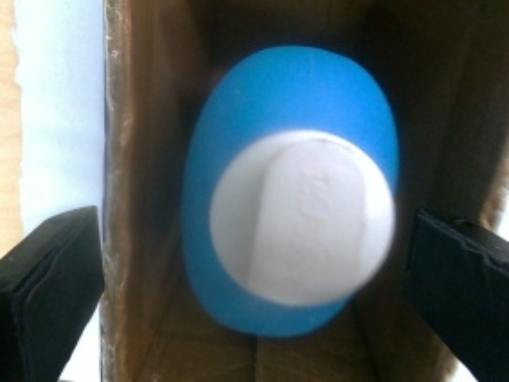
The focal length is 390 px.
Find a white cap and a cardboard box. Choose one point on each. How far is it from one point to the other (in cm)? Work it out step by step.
White cap: pixel (303, 211), depth ≈ 8.6 cm
Cardboard box: pixel (448, 42), depth ≈ 12.3 cm
Offset in the image plane ≈ 7.6 cm
Depth offset = 12.3 - 8.6 = 3.7 cm
Distance = √(offset in the image plane² + depth offset²) = √(7.6² + 3.7²) = 8.5 cm
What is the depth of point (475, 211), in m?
0.090
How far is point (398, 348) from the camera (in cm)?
12.6
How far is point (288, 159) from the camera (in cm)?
8.4
